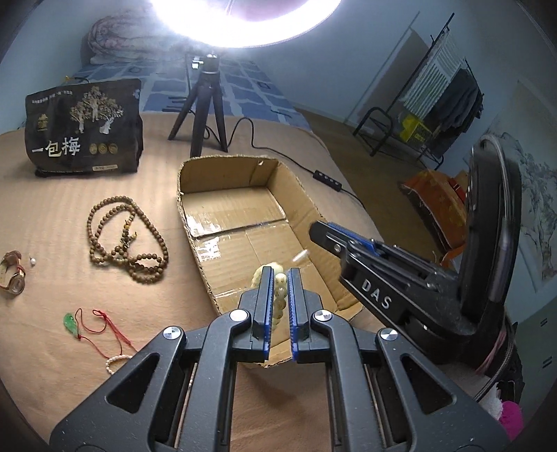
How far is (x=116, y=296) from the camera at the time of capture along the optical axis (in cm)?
17.9

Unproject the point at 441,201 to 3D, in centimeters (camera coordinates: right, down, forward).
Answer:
(118.1, -13.2, 123.2)

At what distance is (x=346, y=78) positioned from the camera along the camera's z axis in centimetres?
157.5

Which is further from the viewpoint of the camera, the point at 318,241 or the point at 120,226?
the point at 120,226

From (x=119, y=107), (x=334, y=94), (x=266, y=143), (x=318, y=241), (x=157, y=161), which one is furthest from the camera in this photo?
(x=334, y=94)

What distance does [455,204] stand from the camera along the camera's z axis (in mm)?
1166

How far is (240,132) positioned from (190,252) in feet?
1.09

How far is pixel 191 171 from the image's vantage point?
0.28 metres

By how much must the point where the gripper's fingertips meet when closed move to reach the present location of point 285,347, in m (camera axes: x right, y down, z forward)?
(0.007, 0.108, 0.079)

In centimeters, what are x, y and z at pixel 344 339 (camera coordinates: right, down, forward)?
(2.4, 4.4, 6.7)

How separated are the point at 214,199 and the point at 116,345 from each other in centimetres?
24.5

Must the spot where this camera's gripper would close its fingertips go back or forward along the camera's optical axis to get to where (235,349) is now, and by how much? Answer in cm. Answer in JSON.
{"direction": "back", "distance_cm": 6.4}

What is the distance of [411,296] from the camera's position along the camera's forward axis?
3.27 inches

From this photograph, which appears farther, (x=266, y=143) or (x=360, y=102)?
(x=360, y=102)

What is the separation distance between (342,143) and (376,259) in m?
1.71

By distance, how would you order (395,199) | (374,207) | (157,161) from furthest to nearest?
1. (395,199)
2. (374,207)
3. (157,161)

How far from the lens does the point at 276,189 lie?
0.36 m

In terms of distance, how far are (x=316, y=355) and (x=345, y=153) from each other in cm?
162.8

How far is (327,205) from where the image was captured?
423 mm

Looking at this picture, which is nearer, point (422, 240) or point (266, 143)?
point (266, 143)

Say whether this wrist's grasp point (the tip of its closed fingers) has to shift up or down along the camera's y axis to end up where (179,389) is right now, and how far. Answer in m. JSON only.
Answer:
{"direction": "down", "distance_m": 0.022}

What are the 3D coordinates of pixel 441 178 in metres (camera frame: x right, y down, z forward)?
(1.347, -0.341, 1.380)

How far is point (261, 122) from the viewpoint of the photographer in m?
0.54

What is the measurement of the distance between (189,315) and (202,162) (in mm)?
199

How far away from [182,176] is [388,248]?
263 millimetres

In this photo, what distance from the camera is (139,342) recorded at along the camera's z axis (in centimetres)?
16.2

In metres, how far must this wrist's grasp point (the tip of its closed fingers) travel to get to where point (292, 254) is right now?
0.18
